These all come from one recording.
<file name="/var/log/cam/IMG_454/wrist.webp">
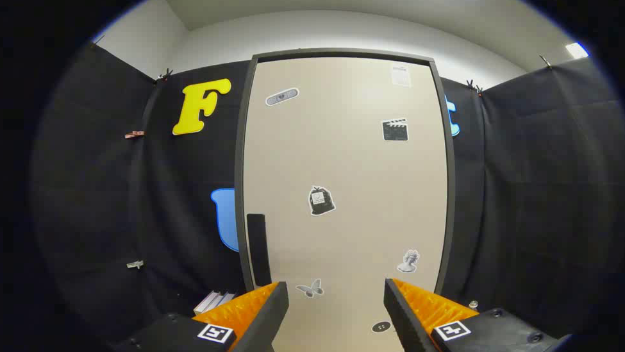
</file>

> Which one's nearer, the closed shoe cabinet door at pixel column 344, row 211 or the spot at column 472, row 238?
It looks like the closed shoe cabinet door at pixel column 344, row 211 is nearer.
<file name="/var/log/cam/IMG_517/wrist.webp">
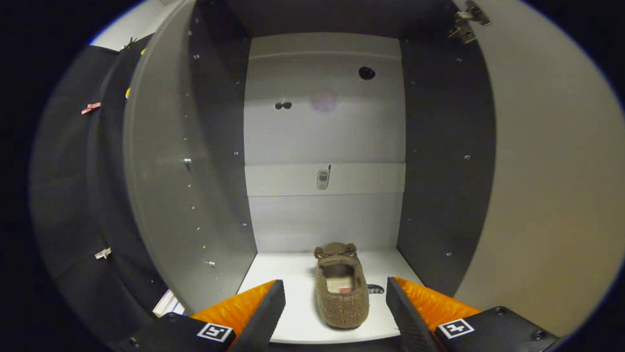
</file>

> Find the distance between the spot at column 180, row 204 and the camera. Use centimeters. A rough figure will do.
Roughly 20 cm from the viewpoint.
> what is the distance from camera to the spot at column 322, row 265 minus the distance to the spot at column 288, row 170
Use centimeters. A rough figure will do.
-12 cm, approximately.
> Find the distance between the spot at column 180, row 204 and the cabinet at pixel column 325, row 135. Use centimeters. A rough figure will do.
~30 cm
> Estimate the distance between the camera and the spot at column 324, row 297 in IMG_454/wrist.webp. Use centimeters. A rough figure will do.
Somewhere near 31 cm.
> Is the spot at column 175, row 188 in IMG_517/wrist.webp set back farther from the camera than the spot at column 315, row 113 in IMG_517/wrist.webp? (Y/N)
N.
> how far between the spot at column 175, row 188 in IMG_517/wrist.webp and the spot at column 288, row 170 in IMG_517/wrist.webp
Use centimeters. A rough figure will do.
25 cm
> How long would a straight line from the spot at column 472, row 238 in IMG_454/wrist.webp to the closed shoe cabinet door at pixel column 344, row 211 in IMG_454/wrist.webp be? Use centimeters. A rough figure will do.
About 92 cm, straight-line.
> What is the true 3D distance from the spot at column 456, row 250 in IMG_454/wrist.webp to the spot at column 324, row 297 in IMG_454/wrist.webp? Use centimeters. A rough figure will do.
Around 85 cm.
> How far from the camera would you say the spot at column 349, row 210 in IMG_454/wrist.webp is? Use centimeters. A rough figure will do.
About 32 cm from the camera.
